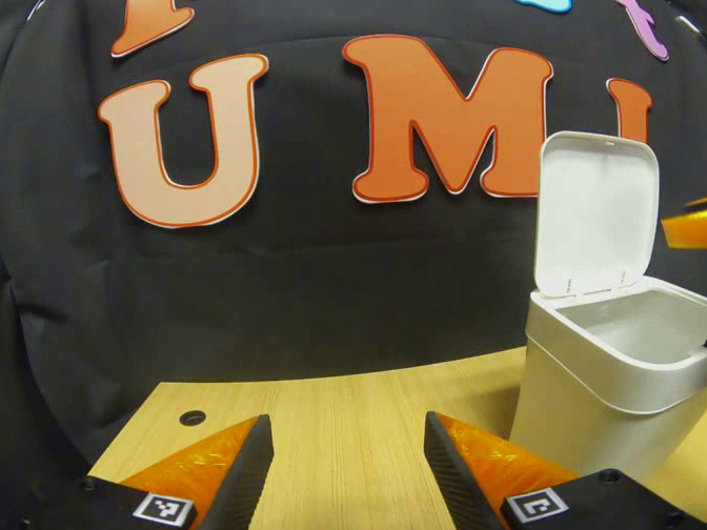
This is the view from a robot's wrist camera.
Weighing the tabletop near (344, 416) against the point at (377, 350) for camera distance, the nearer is the tabletop near (344, 416).
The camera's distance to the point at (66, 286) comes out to 46 cm.
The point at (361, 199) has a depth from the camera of 55 cm.
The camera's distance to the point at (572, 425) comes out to 24 cm.
